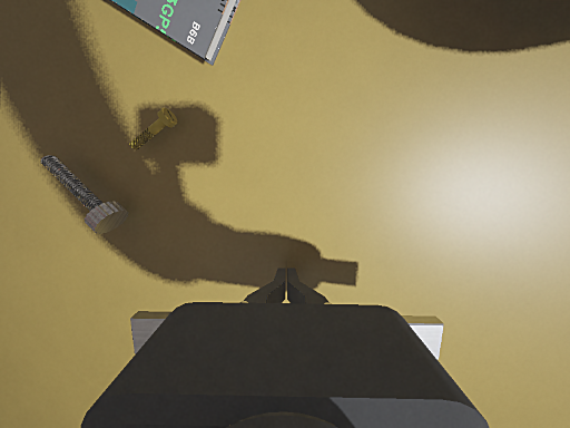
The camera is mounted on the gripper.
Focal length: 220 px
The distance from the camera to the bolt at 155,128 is 14.5 cm.
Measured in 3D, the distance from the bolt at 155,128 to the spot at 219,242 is 8.6 cm.
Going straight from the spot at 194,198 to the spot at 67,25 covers 14.5 cm.
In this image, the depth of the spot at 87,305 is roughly 20.3 cm.
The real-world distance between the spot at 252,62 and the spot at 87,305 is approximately 24.6 cm.
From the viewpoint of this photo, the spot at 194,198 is 15.8 cm away.
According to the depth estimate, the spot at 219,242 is 16.1 cm from the camera.
